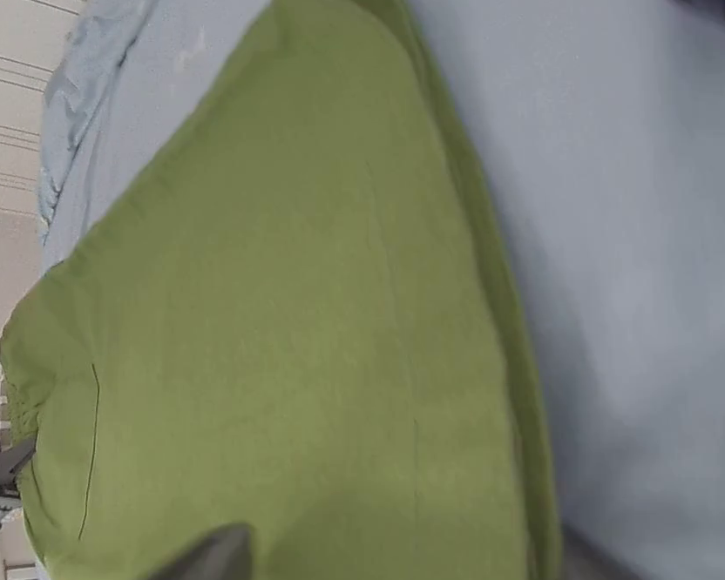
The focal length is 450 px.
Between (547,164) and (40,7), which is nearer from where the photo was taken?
(547,164)

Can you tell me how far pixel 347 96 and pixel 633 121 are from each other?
0.073m

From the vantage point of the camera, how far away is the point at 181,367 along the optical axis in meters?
0.171

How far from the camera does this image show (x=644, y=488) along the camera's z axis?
61 millimetres

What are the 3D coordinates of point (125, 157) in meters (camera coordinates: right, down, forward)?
(-0.216, -0.121, 0.375)

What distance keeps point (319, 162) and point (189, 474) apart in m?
0.122

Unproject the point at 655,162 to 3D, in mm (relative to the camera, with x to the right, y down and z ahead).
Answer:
(50, -22, 68)

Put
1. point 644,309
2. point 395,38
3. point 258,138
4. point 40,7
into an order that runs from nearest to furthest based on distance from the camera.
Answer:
point 644,309, point 395,38, point 258,138, point 40,7

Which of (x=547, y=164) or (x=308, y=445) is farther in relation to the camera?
(x=308, y=445)

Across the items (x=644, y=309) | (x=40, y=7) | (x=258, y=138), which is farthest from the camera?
(x=40, y=7)

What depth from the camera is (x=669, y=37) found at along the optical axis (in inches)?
2.60

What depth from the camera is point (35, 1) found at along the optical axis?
915mm

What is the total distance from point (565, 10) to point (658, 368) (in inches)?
2.96

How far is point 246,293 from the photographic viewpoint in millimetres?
145

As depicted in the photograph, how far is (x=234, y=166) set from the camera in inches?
6.33

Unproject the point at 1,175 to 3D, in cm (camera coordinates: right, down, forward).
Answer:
(-162.3, -52.1, 167.3)

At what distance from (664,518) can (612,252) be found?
1.78 inches

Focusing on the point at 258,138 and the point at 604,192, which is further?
the point at 258,138

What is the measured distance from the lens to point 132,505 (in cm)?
19.5

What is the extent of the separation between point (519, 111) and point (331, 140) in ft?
0.174

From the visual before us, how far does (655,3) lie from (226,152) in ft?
0.479

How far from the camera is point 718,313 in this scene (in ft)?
0.189

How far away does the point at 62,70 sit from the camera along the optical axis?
0.706m
